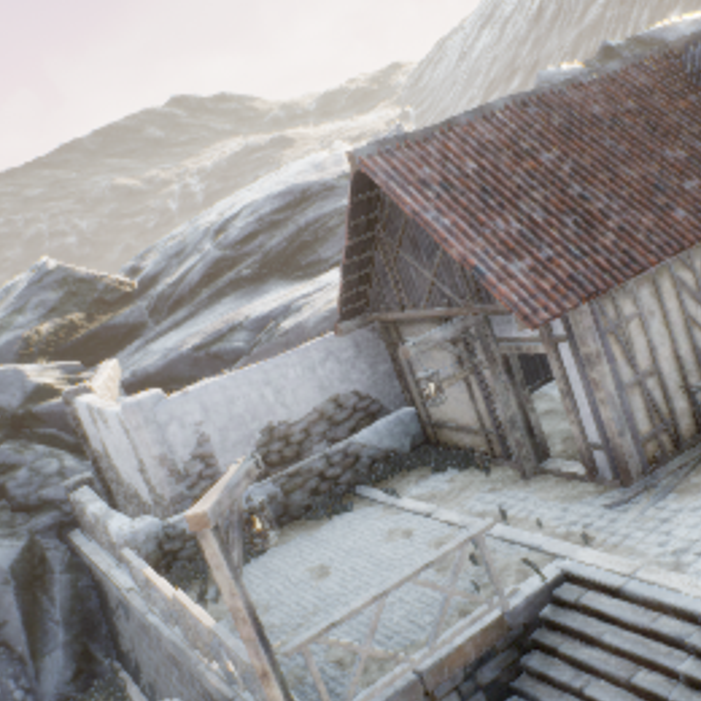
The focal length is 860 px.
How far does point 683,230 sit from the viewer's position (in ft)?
42.9

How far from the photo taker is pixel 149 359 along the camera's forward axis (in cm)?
2691

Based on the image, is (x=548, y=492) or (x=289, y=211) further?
(x=289, y=211)

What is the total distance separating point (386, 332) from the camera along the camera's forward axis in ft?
55.7

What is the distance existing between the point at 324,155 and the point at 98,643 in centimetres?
2080

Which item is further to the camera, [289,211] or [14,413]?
[289,211]

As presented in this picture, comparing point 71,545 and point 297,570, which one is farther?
point 71,545

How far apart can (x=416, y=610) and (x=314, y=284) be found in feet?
52.4

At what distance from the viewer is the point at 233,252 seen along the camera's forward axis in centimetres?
3086

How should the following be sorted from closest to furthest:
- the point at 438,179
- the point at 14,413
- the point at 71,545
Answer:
the point at 438,179 < the point at 71,545 < the point at 14,413

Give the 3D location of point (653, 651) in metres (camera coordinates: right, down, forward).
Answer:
(3.40, 3.33, 9.44)

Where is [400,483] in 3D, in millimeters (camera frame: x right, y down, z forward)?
(1013, 2508, 16430)

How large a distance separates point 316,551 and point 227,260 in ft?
57.5

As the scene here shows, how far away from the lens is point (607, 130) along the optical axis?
14.6 metres

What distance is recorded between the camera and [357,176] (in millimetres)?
13959

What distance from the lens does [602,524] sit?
39.0ft

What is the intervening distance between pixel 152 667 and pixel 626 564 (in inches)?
408

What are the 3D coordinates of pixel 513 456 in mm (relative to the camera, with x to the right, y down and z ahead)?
(2907, 1843, 14962)

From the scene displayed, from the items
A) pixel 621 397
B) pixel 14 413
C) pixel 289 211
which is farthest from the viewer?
pixel 289 211

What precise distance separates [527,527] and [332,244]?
1846 centimetres

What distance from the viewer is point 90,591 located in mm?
21530

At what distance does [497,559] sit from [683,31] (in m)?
26.1

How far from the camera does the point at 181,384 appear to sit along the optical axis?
2571cm
